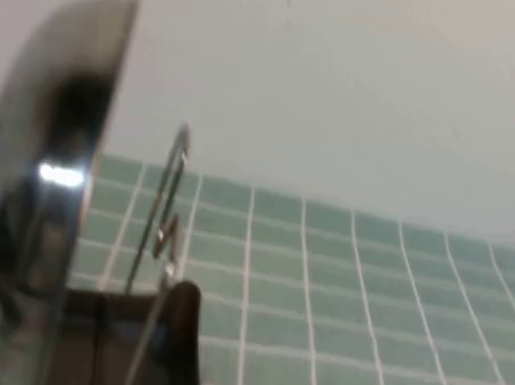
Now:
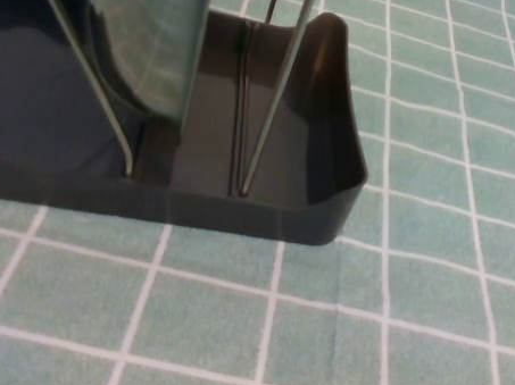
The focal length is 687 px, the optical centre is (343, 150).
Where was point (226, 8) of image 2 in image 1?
[90, 274]
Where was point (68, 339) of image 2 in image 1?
out of view
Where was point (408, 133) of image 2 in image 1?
[260, 380]
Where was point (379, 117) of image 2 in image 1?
[232, 368]
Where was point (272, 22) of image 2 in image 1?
[134, 283]
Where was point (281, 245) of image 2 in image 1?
out of view
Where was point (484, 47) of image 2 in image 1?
[335, 277]
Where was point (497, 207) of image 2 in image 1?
out of view
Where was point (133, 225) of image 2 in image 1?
out of view
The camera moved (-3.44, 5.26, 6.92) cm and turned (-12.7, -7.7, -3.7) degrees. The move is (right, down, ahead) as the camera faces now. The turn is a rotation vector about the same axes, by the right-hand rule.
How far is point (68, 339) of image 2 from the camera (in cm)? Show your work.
In image 1: out of view, so can't triangulate
Estimated depth ≈ 24.3 cm
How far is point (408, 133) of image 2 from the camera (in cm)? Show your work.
In image 1: (260, 380)
Lens distortion: small
With the camera's turn undone = (260, 380) rotated by (12.7, 7.7, 3.7) degrees = (346, 216)
Shift in y = 216 − 133 = 83 px
Pixels from centre = 216 − 150 = 66 px
Depth = (focal length × move down − pixels from centre × move ahead) ÷ shift = (687 × 5.26 − 66 × 6.92) ÷ 83 = (3613.62 − 456.72) ÷ 83 = 3156.9 ÷ 83 = 38.0 cm
